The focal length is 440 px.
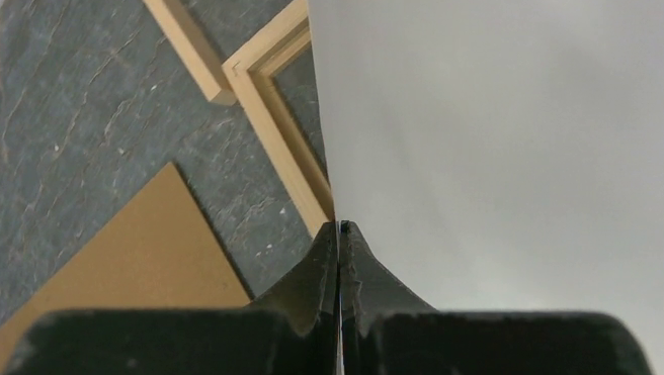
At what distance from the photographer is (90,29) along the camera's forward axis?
0.36 metres

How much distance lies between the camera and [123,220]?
1.143 feet

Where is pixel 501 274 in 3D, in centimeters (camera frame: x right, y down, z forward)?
(8.4, 4.3, 21.5)

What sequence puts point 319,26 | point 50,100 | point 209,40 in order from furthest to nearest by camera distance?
point 50,100, point 209,40, point 319,26

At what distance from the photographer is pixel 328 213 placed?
0.26 m

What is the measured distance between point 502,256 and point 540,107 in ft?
0.24

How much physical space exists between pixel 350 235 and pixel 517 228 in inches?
4.71

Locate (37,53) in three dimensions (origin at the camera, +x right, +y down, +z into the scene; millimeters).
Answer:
(-261, -120, 393)

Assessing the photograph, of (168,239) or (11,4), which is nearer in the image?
(168,239)

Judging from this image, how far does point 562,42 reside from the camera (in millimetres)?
203

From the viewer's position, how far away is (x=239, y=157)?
305mm

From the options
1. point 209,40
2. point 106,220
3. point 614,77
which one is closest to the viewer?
point 614,77

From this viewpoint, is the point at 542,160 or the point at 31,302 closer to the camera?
the point at 542,160

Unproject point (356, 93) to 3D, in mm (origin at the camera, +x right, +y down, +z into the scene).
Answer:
(14, -52, 240)

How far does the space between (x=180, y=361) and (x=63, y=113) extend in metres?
0.42

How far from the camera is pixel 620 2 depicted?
0.634 ft

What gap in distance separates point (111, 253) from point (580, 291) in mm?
331

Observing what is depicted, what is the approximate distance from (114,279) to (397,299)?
33.5 cm

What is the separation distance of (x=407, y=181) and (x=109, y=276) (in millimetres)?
265

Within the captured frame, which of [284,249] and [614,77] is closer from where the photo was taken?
[614,77]

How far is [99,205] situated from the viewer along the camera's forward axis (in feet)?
1.20

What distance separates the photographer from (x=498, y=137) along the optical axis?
0.21 metres

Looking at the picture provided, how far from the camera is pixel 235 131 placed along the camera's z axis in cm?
30.6
